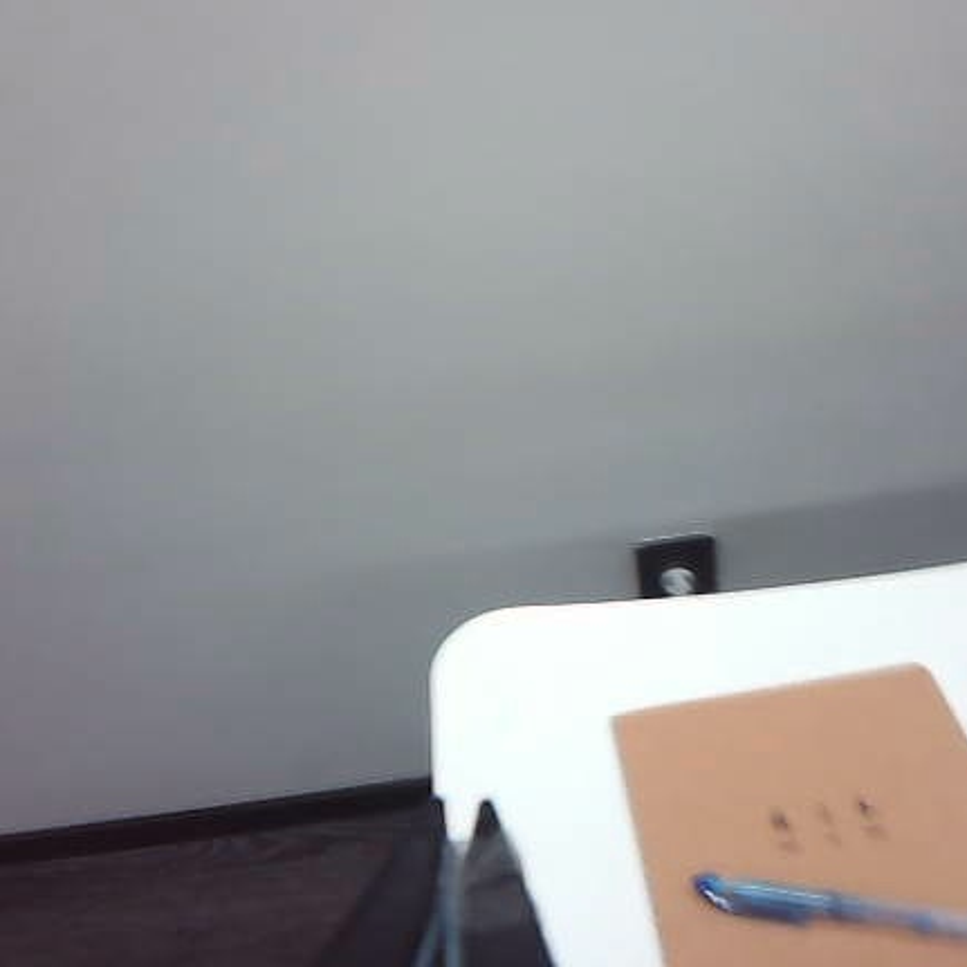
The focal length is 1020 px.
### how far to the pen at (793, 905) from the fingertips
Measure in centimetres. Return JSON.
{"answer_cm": 42.8}

